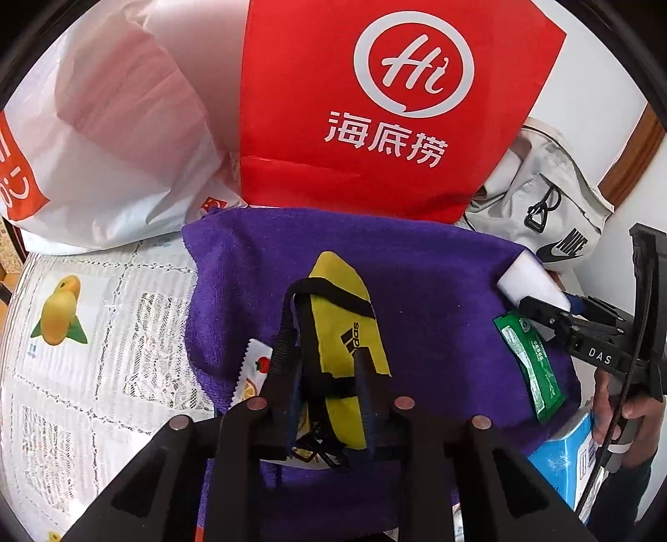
[request] Quick one: depth of the red paper bag at pixel (x=396, y=104)? No need to be exact.
[reply] roughly 14 cm
[request] I want to know how far point (x=164, y=378) is from the camera. No need to be exact.
[reply] roughly 13 cm
[request] What's the depth to point (x=146, y=197)? No need to be exact.
[reply] roughly 14 cm
[request] camera to the purple towel at pixel (x=438, y=292) distance pls
No need to be exact.
[reply] roughly 21 cm
[request] depth from camera for the green packet at pixel (x=530, y=362)
No need to be exact.
[reply] roughly 19 cm
